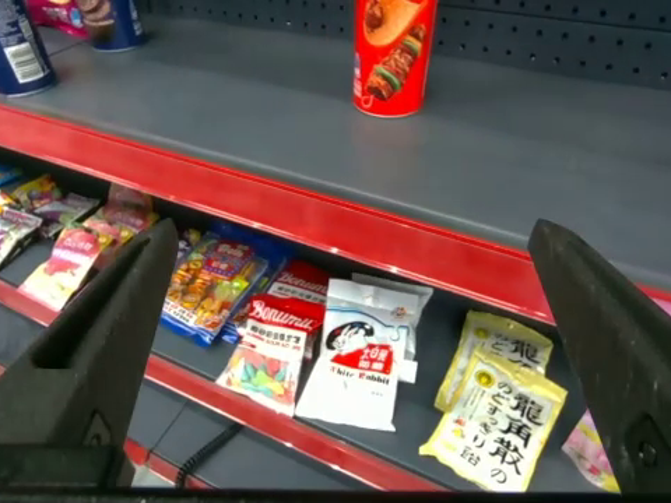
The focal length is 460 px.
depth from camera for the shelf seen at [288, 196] Depth: 13.6 inches.
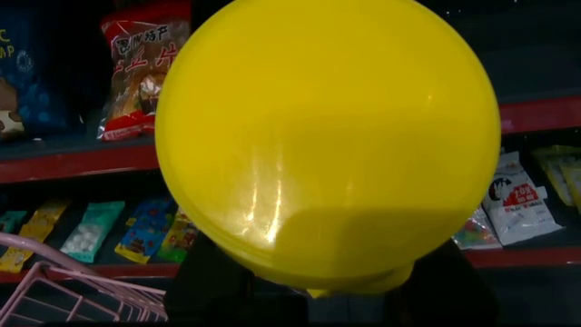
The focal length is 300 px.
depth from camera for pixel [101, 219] Depth: 36.5 inches.
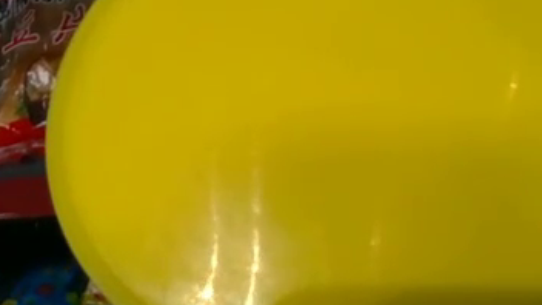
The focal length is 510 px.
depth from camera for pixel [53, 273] Depth: 36.0 inches.
